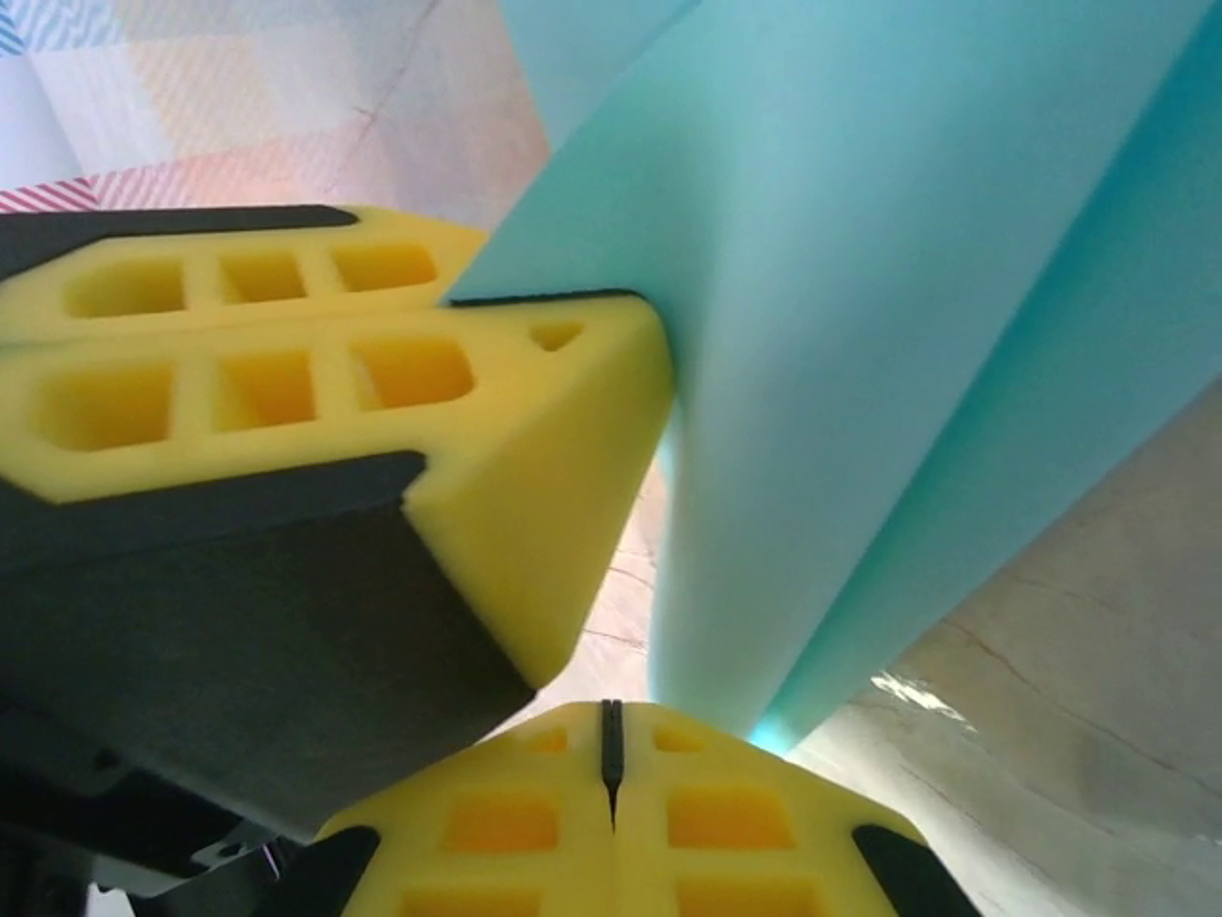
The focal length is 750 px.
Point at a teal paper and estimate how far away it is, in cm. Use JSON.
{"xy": [837, 186], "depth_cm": 5.7}
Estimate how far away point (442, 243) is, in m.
0.08
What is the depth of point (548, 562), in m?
0.07
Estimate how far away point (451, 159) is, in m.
0.11
